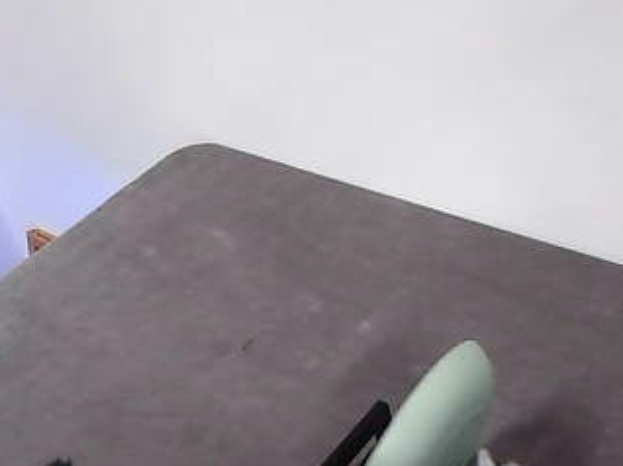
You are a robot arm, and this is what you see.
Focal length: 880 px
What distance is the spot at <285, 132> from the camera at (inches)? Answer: The camera is 44.0 in from the spot at <285, 132>.
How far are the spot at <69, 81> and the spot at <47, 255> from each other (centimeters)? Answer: Around 38.9 cm, point to point.
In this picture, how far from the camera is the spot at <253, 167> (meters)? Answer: 1.157 m from the camera.
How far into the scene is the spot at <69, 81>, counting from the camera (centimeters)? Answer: It's about 135.4 cm away.
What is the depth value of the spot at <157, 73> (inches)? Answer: Somewhere near 47.6 in.
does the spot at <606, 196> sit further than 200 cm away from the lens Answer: No
